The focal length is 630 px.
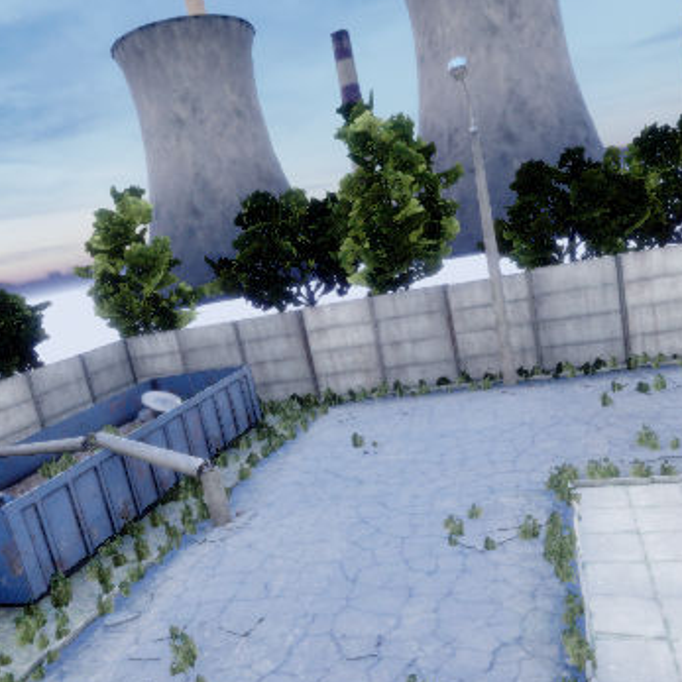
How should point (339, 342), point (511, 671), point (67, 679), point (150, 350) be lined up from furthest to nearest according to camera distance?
point (150, 350) > point (339, 342) > point (67, 679) > point (511, 671)

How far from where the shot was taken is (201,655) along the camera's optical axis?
10.0 metres

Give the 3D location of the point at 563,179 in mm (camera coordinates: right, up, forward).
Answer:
(8696, 6236, 25234)

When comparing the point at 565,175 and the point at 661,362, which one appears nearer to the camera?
the point at 661,362

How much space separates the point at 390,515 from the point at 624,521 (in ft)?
15.6

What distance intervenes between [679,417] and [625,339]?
236 inches

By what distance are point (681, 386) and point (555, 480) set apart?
7413 mm

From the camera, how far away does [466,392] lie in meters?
22.4

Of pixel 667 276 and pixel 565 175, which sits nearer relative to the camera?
pixel 667 276

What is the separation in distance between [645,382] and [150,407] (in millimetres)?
16298

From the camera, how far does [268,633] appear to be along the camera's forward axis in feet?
33.9

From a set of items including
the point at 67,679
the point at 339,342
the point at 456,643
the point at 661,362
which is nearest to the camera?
the point at 456,643

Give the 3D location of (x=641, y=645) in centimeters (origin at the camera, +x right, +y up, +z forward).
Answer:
(412, -419, 844)

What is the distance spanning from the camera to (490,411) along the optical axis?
64.5 ft

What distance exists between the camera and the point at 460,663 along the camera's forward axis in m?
8.76

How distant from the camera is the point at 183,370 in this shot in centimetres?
2729

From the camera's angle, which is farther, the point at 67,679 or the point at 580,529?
the point at 580,529

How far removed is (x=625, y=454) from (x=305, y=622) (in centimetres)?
846

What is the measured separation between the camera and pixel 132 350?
27847mm

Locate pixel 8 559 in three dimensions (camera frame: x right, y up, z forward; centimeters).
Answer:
(-681, -449, 1253)

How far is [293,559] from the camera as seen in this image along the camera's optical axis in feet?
41.7

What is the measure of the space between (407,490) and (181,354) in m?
15.1

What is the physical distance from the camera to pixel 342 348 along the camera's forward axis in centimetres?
2490
